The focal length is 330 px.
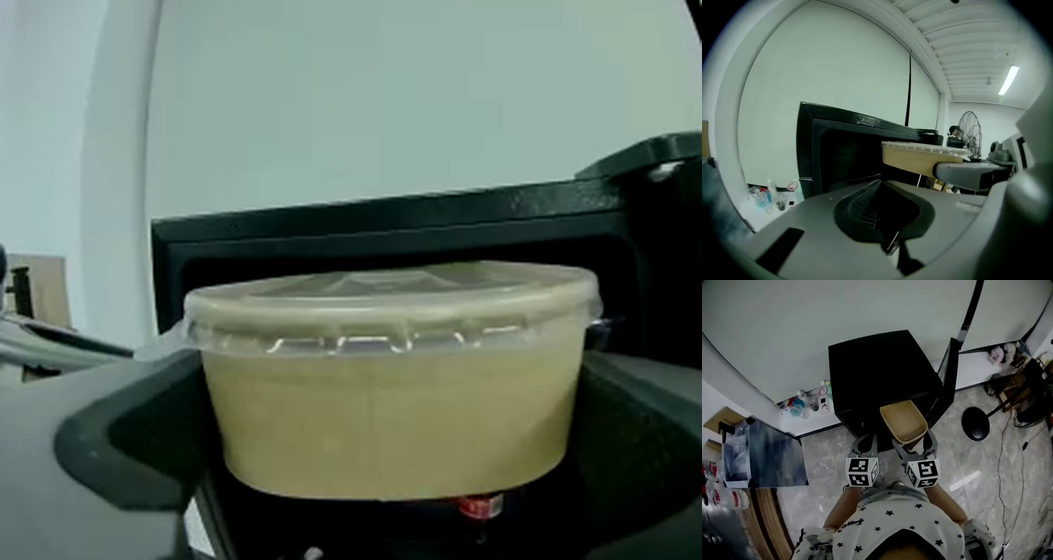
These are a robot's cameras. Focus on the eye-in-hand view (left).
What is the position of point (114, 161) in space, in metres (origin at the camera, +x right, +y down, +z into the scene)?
(-0.766, -0.337, 0.907)

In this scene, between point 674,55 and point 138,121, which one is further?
point 138,121

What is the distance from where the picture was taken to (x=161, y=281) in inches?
10.43

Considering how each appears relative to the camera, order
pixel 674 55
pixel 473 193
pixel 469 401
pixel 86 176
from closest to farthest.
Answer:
pixel 469 401, pixel 473 193, pixel 674 55, pixel 86 176

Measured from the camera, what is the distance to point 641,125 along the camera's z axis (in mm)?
532

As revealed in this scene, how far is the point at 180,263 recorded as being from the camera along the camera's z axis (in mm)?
254

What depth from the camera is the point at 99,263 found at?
900 millimetres

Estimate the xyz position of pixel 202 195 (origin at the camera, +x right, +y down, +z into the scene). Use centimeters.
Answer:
(-44.6, -23.3, 92.8)

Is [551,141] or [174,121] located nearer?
[551,141]

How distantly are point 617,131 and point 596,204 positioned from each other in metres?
0.67

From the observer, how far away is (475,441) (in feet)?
0.22

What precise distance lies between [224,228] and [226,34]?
1.00 m

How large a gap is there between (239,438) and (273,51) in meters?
1.01

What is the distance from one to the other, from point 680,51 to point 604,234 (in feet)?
2.92

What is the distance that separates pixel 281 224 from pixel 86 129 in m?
1.05

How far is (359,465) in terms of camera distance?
0.07 meters

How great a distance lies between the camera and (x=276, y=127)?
823mm

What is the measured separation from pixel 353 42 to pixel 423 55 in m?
0.20

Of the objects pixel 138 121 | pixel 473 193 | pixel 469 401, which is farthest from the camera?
pixel 138 121

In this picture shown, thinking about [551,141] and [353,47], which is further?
[353,47]

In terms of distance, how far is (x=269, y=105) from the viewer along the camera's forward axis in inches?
32.38

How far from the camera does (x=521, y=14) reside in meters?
0.57

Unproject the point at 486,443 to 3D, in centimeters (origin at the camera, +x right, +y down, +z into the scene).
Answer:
(2.7, 3.6, 6.7)
